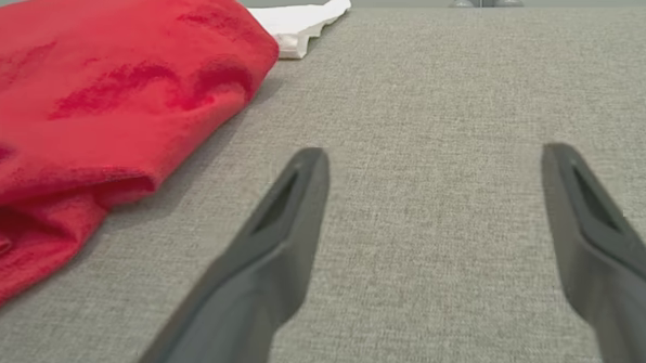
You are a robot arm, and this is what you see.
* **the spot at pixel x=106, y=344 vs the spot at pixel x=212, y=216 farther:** the spot at pixel x=212, y=216
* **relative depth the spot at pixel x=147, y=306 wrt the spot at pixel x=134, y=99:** -51 mm
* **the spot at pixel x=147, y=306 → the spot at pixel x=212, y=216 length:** 45 mm
